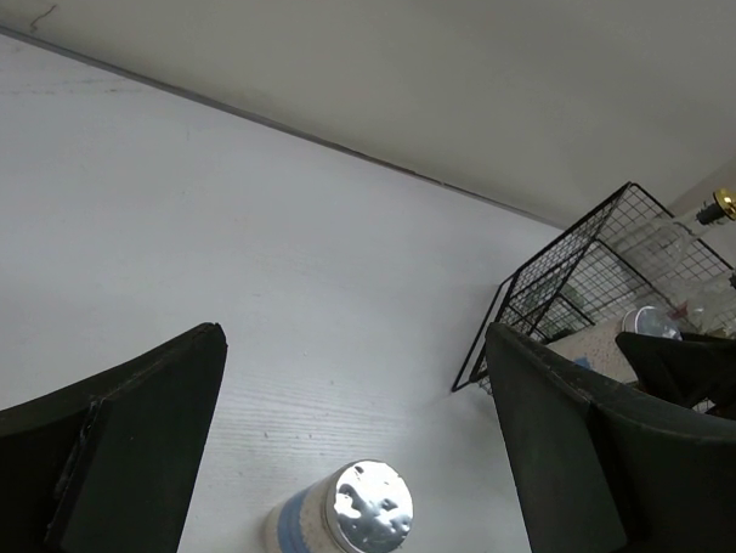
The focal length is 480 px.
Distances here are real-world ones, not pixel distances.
the point at (81, 199) ↔ the point at (61, 514) distance	48.2 cm.
camera depth of the point at (340, 74)	62.9 cm.
depth at the point at (588, 478)	8.1 cm.
